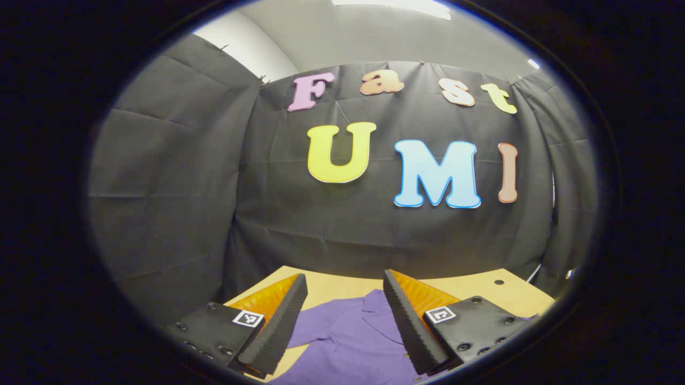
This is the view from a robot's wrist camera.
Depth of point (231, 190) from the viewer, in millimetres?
638 mm

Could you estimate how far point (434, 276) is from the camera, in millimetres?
436 mm

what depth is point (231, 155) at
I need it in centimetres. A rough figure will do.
61 cm

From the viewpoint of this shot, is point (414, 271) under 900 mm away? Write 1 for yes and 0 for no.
1

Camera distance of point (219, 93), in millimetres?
437 mm

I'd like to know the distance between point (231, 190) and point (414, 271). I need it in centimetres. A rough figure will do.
79 cm

